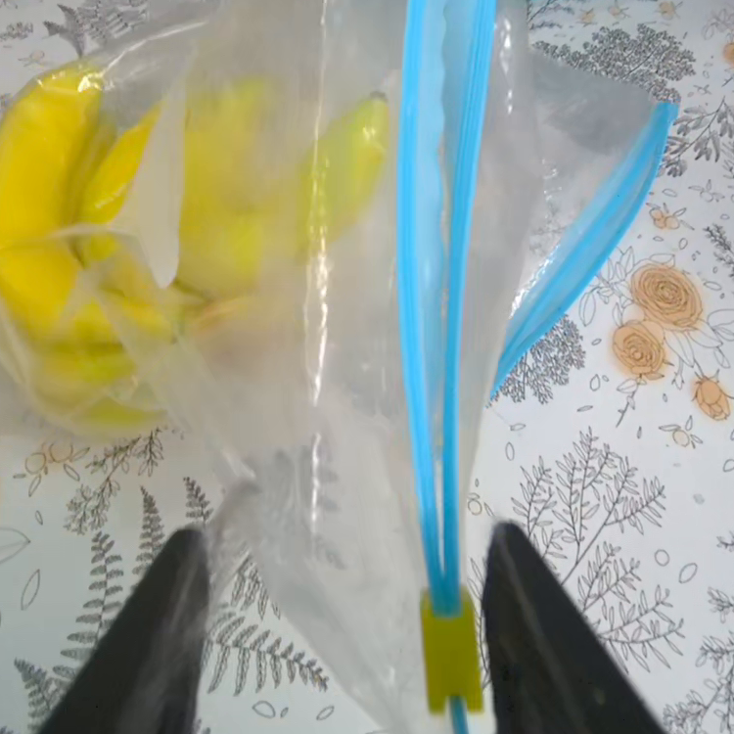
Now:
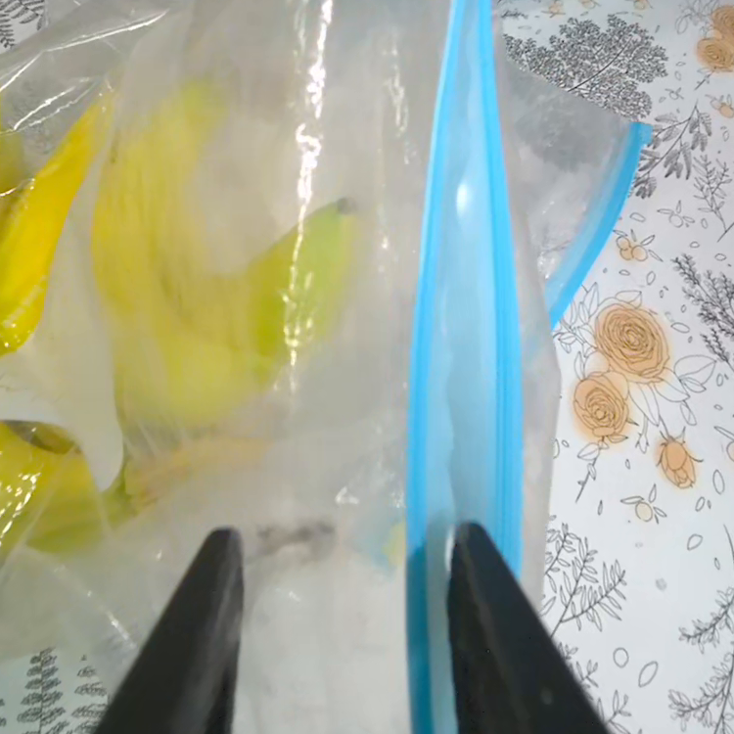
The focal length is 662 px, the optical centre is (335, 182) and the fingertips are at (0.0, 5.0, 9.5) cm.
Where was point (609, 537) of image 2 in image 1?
[648, 457]
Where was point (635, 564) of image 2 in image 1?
[673, 480]
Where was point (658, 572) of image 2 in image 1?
[695, 488]
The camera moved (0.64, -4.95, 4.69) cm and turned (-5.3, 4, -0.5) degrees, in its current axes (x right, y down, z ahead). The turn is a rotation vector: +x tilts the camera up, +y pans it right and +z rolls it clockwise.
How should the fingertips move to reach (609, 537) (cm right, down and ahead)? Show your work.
Same point in image 1: (648, 457)
Lens distortion: small
Without the rotation = (648, 457) rotated by (5.3, -4, 0.5) degrees = (582, 383)
Parallax in y = 383 - 537 = -154 px
Pixels from centre = 383 - 182 = 201 px
Depth = (focal length * move down - pixels from centre * move ahead) / parallax = (662 * (-4.95) - 201 * 4.69) / (-154) = (-3276.9 - 942.69) / (-154) = -4219.59 / (-154) = 27.4 cm
Right of the camera ≈ 11.3 cm
Down from the camera ≈ 13.8 cm
From the fingertips = (right, down, depth) - fingertips = (11.3, 13.8, 27.4) - (0.0, 5.0, 9.5) = (11.3, 8.8, 17.9) cm
Between the fingers? no
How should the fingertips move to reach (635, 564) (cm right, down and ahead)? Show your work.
Same point in image 1: (673, 480)
Lens distortion: small
Without the rotation = (673, 480) rotated by (5.3, -4, 0.5) degrees = (604, 404)
Parallax in y = 404 - 564 = -160 px
Pixels from centre = 404 - 182 = 222 px
Depth = (focal length * move down - pixels from centre * move ahead) / parallax = (662 * (-4.95) - 222 * 4.69) / (-160) = (-3276.9 - 1041.18) / (-160) = -4318.08 / (-160) = 27.0 cm
Right of the camera ≈ 12.2 cm
Down from the camera ≈ 14.6 cm
From the fingertips = (right, down, depth) - fingertips = (12.2, 14.6, 27.0) - (0.0, 5.0, 9.5) = (12.2, 9.6, 17.5) cm
Between the fingers? no
